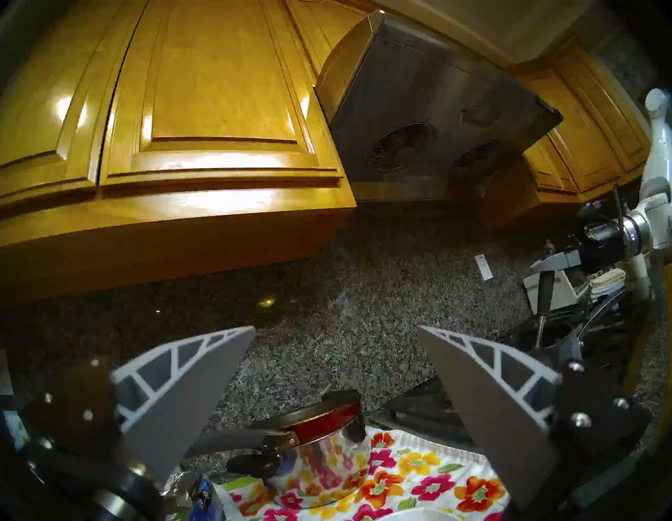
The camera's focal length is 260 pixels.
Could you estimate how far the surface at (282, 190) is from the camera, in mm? 454 millimeters.
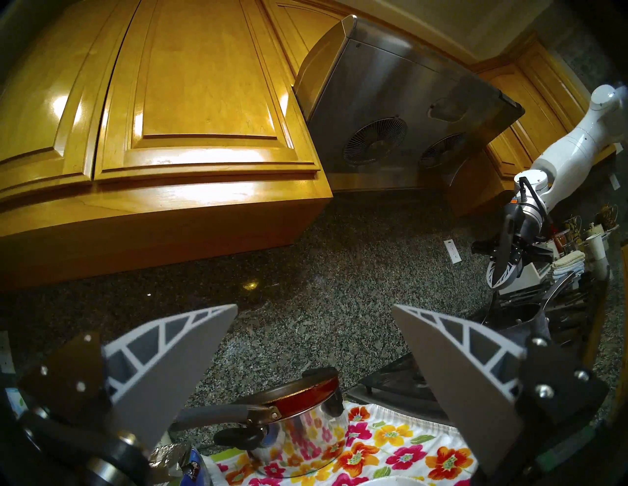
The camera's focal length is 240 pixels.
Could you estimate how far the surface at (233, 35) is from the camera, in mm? 562 millimeters.
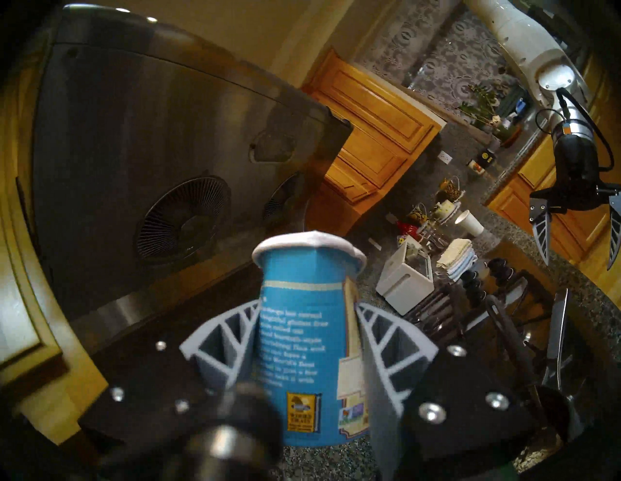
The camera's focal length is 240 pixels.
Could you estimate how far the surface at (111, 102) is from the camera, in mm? 199 millimeters.
